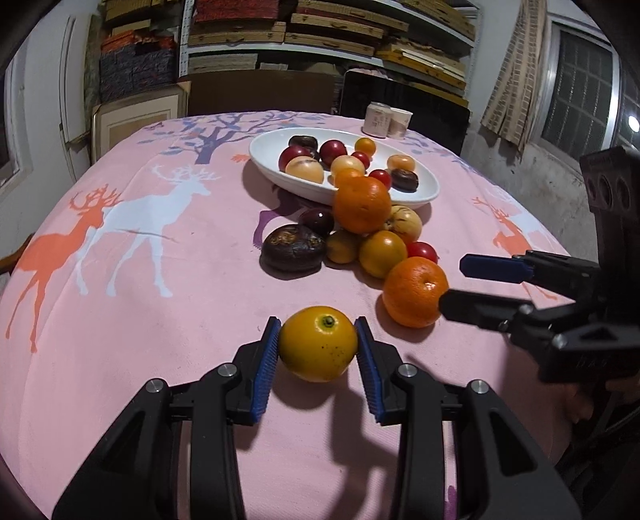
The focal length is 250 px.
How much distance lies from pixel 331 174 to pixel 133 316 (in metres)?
0.276

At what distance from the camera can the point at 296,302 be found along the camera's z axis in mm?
164

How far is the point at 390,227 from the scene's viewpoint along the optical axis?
0.209 m

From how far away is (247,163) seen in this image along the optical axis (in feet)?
1.023

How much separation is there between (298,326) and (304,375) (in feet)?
0.074

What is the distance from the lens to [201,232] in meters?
0.200

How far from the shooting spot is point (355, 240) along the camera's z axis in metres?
0.187

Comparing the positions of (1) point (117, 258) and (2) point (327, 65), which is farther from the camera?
(2) point (327, 65)

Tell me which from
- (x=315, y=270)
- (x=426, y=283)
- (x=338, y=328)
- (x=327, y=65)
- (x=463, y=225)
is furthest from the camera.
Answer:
(x=327, y=65)

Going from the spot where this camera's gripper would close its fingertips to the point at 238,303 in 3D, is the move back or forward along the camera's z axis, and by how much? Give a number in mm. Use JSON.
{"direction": "forward", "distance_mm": 25}

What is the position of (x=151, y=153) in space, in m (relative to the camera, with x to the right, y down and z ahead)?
(-0.287, -0.192, 0.325)

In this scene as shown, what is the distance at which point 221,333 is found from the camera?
0.137 m

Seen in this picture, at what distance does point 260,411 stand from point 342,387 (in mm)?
67

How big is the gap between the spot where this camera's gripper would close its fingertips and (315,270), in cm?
6.5

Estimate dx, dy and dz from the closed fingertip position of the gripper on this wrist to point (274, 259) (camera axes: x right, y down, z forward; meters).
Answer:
(-0.030, -0.038, 0.042)

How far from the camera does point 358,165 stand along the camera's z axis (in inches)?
10.69

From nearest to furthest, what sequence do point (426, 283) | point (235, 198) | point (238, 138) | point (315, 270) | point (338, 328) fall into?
point (338, 328), point (426, 283), point (315, 270), point (235, 198), point (238, 138)

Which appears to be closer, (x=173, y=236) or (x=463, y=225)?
(x=173, y=236)

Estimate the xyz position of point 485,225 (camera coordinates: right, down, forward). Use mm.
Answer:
(238, -54, 287)

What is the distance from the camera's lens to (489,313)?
96 millimetres

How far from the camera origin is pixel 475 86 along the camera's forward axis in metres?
1.189

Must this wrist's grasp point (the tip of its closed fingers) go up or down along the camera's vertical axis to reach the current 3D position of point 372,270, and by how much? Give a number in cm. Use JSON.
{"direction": "up", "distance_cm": 3.0}

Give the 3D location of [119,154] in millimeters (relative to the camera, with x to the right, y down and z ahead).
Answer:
(-370, -205, 317)

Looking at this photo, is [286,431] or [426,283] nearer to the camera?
[286,431]

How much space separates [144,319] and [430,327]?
0.646 feet

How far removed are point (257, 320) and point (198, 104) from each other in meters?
1.401

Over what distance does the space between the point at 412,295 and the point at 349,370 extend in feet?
0.189
